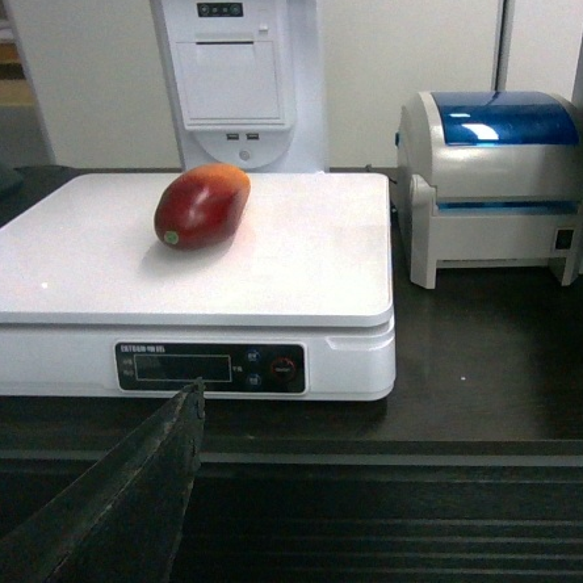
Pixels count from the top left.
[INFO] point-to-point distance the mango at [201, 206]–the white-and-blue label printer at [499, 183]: 26.4 cm
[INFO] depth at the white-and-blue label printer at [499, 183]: 48.7 cm
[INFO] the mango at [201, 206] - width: 6.3 cm
